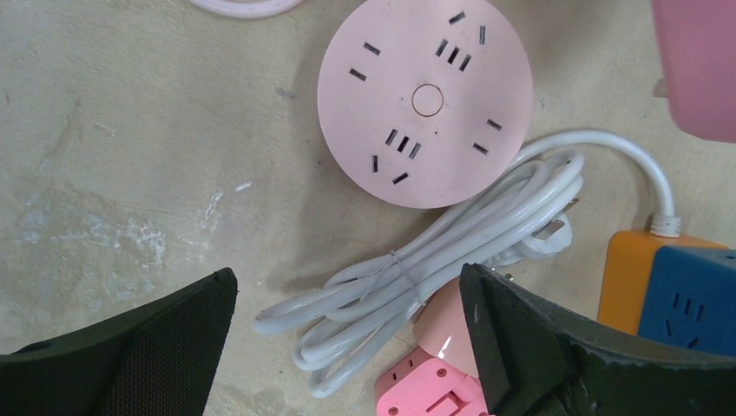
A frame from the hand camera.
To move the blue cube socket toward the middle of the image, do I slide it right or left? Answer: left
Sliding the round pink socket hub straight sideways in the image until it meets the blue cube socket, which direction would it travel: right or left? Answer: right
